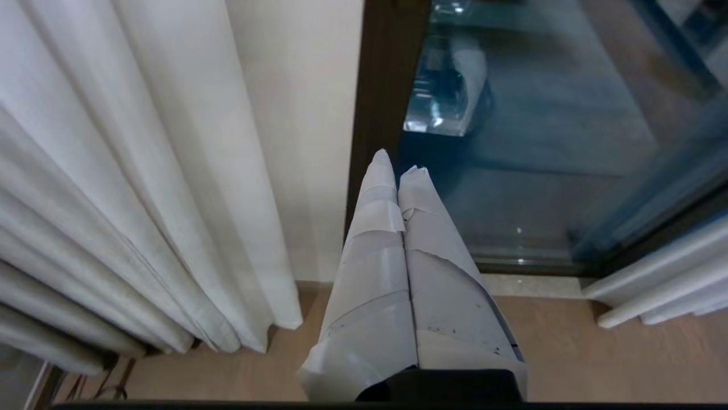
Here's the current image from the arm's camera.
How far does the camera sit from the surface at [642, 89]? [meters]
0.720
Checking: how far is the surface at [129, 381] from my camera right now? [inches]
44.5
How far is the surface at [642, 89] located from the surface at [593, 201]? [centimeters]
41.6
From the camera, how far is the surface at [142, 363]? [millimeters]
1156
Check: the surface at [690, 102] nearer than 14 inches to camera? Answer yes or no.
No.
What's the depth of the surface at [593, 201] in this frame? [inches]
41.7
